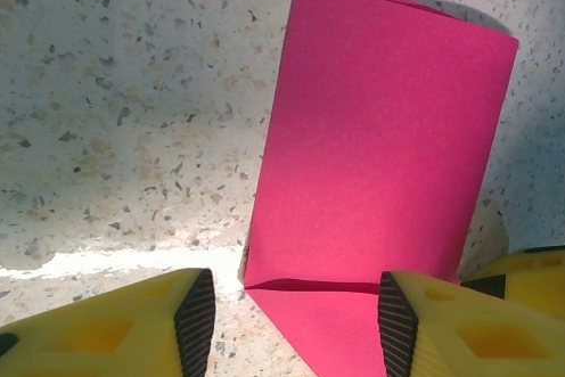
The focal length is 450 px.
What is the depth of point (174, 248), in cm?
12.5
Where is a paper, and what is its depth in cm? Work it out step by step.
Location: (390, 92)
Endpoints: (313, 368), (411, 0)
Apparent size = √((411 - 313)² + (368 - 0)²) = 381 px
True size ≈ 13.3 cm
Distance from the camera = focal length × true size / apparent size = 450 × 13.3 / 381 = 15.7 cm
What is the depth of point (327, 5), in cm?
12.9
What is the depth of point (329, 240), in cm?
14.7
